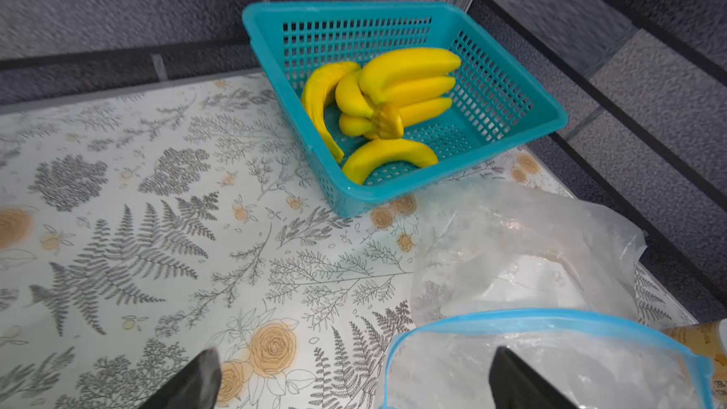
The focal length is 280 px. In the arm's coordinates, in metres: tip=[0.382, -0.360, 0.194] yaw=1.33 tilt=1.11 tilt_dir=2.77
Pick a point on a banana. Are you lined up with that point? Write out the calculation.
Banana: at (381, 151)
Going straight down, the gripper lands at: (301, 394)
Offset right in the image ~ 0.071 m
Offset up in the image ~ 0.236 m
Image right, in the arm's axes = (cos(yaw), sin(yaw)) = (cos(1.33), sin(1.33)) = (0.238, 0.971)
Image up, in the arm's axes = (-sin(yaw), cos(yaw)) = (-0.971, 0.238)
Move = offset right * image right + offset up * image up = 0.071 * (0.238, 0.971) + 0.236 * (-0.971, 0.238) = (-0.212, 0.125) m
New position = tip + move = (0.382, -0.360) + (-0.212, 0.125) = (0.170, -0.235) m
Length of the move = sqrt((-0.212)**2 + 0.125**2) = 0.246 m
Lined up (within 0.02 m)? 0.246 >= 0.02, so no
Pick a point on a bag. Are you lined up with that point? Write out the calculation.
Bag: at (435, 378)
Going straight down, the gripper lands at: (301, 394)
Offset right in the image ~ 0.126 m
Offset up in the image ~ 0.014 m
Image right, in the arm's axes = (cos(yaw), sin(yaw)) = (cos(1.33), sin(1.33)) = (0.238, 0.971)
Image up, in the arm's axes = (-sin(yaw), cos(yaw)) = (-0.971, 0.238)
Move = offset right * image right + offset up * image up = 0.126 * (0.238, 0.971) + 0.014 * (-0.971, 0.238) = (0.016, 0.126) m
New position = tip + move = (0.382, -0.360) + (0.016, 0.126) = (0.398, -0.234) m
Length of the move = sqrt(0.016**2 + 0.126**2) = 0.127 m
Lined up (within 0.02 m)? 0.127 >= 0.02, so no
